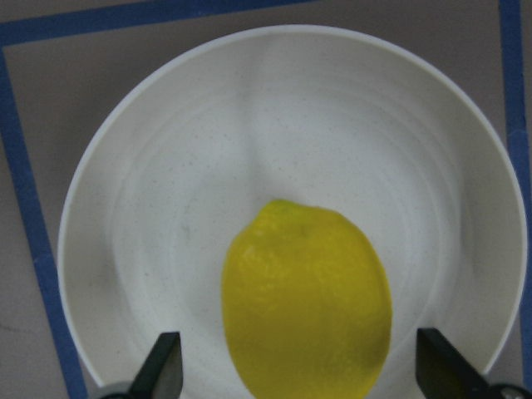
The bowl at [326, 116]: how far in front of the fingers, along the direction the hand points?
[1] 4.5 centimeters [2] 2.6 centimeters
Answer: [2]
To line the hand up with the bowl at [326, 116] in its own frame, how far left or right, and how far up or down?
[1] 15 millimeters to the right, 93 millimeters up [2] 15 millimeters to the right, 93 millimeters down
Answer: [1]
